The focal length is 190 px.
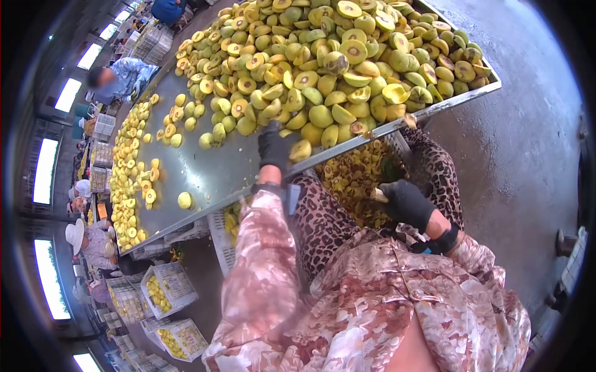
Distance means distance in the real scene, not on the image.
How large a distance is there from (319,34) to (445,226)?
54.7cm

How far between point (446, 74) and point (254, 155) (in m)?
0.618

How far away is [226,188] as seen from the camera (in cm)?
58.1

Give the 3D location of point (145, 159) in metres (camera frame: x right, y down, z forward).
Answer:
(-0.905, -0.141, 0.814)

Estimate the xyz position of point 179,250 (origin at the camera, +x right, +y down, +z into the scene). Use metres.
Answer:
(-0.898, 0.488, 1.123)

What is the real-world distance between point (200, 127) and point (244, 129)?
0.982ft

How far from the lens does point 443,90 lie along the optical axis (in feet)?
1.220

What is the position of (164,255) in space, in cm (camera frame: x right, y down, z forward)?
(-108.8, 57.1, 113.8)

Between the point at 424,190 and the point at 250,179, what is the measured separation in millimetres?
488

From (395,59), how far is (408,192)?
335 mm

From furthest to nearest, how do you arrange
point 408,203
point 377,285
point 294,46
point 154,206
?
point 154,206 → point 294,46 → point 408,203 → point 377,285

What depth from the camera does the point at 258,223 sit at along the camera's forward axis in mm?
336

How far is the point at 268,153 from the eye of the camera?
42.4cm

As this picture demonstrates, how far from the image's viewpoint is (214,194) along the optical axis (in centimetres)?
60.1

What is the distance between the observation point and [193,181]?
2.094 ft

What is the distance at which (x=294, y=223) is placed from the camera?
1.603 ft

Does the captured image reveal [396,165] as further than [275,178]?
Yes

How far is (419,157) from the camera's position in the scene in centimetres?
45.1

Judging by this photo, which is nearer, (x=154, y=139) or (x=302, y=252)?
(x=302, y=252)

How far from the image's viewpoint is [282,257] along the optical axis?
34.1cm

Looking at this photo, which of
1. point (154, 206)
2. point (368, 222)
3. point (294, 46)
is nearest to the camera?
point (294, 46)

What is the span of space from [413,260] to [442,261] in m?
0.060

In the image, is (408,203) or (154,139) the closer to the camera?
(408,203)
